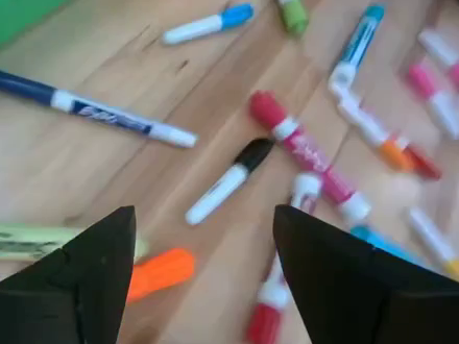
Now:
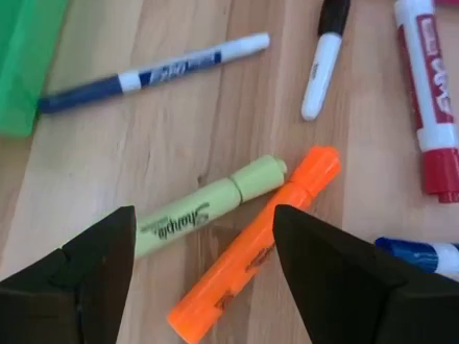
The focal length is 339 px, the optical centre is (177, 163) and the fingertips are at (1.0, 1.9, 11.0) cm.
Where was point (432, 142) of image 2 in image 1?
[268, 296]
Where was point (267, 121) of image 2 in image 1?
[156, 204]
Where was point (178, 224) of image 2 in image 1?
[17, 247]
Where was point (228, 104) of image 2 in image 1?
[133, 172]
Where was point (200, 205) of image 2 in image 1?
[49, 241]
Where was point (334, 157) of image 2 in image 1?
[190, 266]
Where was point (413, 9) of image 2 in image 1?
[305, 186]
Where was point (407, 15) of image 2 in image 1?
[300, 188]
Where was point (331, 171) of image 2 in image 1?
[181, 276]
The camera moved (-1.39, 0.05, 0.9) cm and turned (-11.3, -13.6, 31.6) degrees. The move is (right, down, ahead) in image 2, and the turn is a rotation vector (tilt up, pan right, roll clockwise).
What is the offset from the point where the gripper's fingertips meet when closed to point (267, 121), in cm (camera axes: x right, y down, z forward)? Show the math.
Same point in image 1: (156, 204)
Lens distortion: small
Without the rotation = (156, 204) rotated by (11.3, 13.6, -31.6) degrees = (240, 123)
Parallax in x = 240 - 267 = -27 px
Pixels from centre = 240 - 177 = 63 px
Depth = (focal length * move right - pixels from centre * move ahead) / parallax = (339 * (-1.39) - 63 * 0.9) / (-27) = (-471.21 - 56.7) / (-27) = -527.91 / (-27) = 19.6 cm
Right of the camera = (x - centre x) * depth / focal length = (267 - 177) * 19.6 / 339 = 5.2 cm
Down from the camera = (y - centre y) * depth / focal length = (121 - 163) * 19.6 / 339 = -2.4 cm
Offset = (right, down, depth) - fingertips = (5.2, -2.4, 19.6) - (1.0, 1.9, 11.0) = (4.2, -4.3, 8.6) cm
Would the fingertips close on that exact spot? no
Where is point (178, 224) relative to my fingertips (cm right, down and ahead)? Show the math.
Same point in image 1: (17, 247)
Lens distortion: small
Without the rotation = (17, 247) rotated by (11.3, 13.6, -31.6) degrees = (150, 221)
Parallax in x = 150 - 178 = -28 px
Pixels from centre = 150 - 177 = -27 px
Depth = (focal length * move right - pixels from centre * move ahead) / parallax = (339 * (-1.39) - (-27) * 0.9) / (-28) = (-471.21 - (-24.3)) / (-28) = -446.91 / (-28) = 16.0 cm
Right of the camera = (x - centre x) * depth / focal length = (178 - 177) * 16.0 / 339 = 0.0 cm
Down from the camera = (y - centre y) * depth / focal length = (224 - 163) * 16.0 / 339 = 2.9 cm
Offset = (right, down, depth) - fingertips = (0.0, 2.9, 16.0) - (1.0, 1.9, 11.0) = (-1.0, 1.0, 5.0) cm
Would the fingertips close on that exact spot? no
